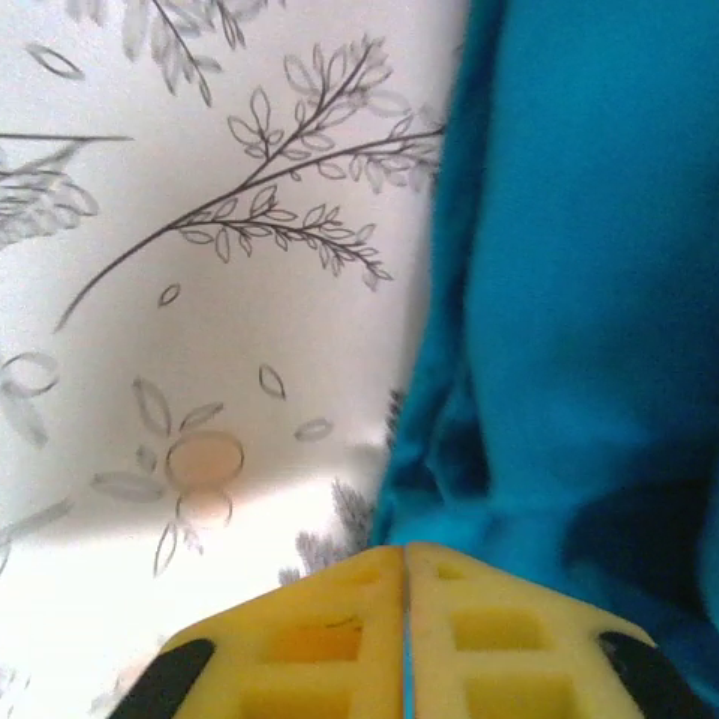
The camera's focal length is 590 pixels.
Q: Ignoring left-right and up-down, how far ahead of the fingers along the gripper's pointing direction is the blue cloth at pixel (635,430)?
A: Approximately 2.2 centimeters.
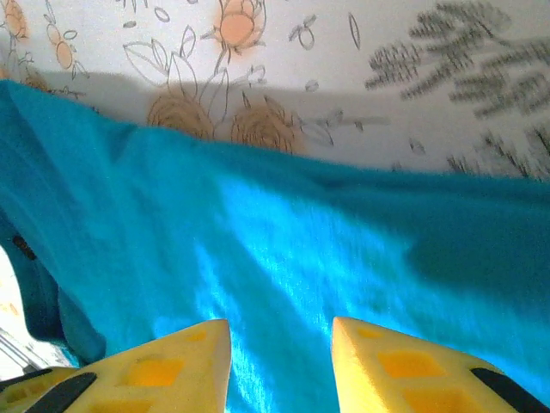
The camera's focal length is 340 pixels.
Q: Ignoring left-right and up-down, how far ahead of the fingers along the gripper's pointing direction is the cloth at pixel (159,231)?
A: Approximately 4.6 centimeters.
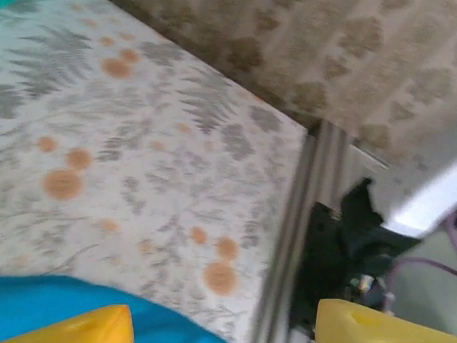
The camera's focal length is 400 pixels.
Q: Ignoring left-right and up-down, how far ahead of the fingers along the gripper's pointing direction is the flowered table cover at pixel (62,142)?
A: Approximately 36.1 centimeters.
